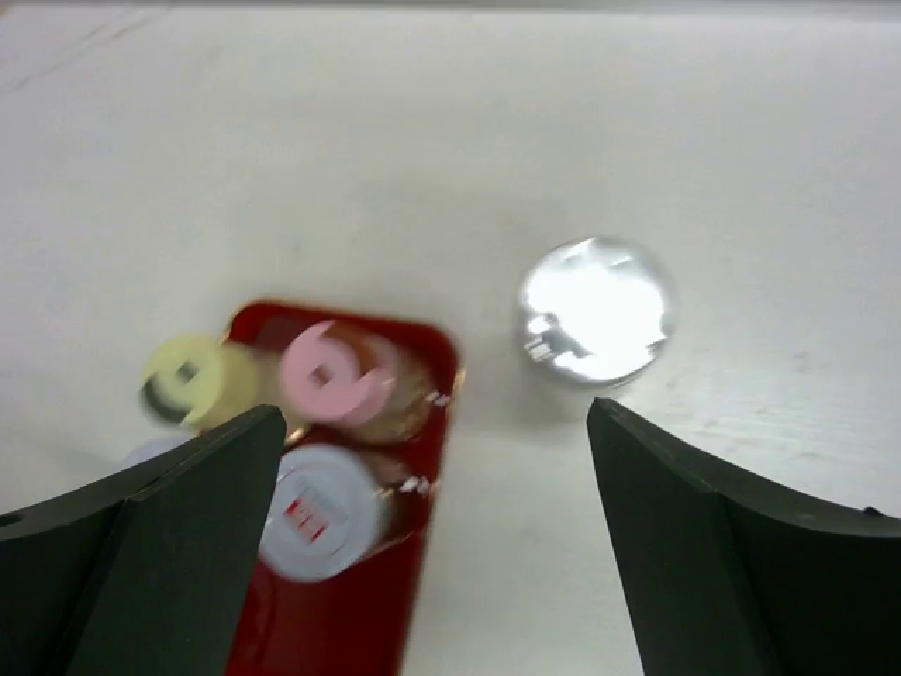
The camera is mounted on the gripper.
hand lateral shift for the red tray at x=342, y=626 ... Left by 63 millimeters.
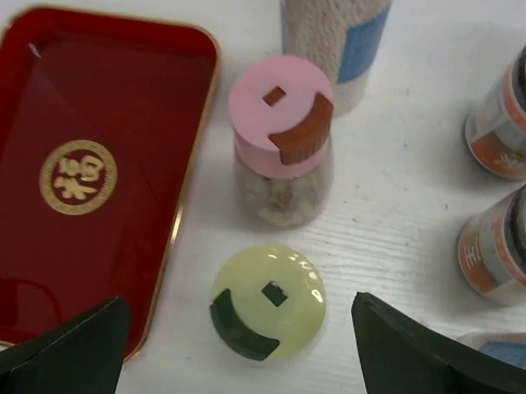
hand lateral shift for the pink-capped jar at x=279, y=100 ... Right by 17 millimeters.
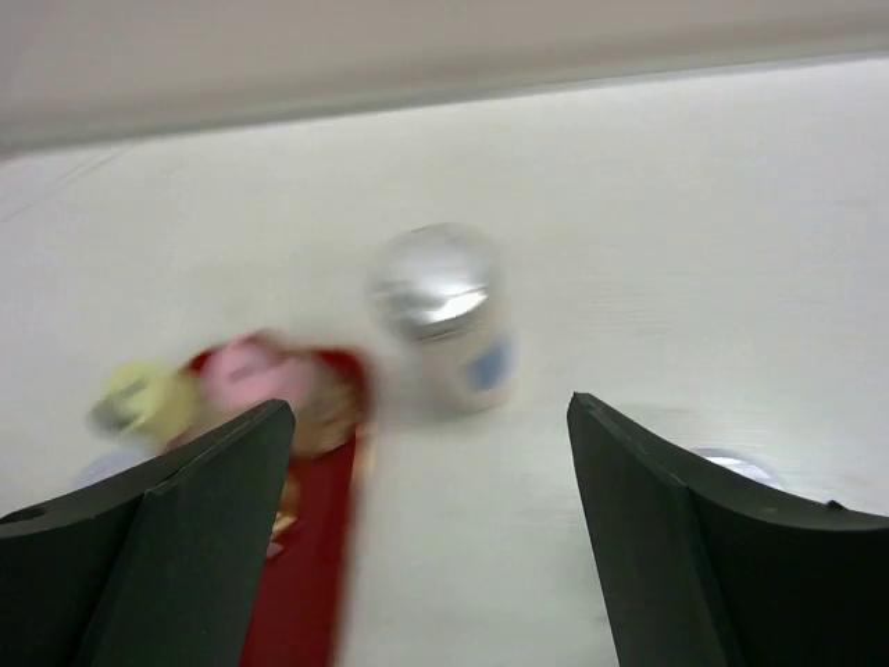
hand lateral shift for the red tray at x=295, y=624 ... Left by 95 millimeters.
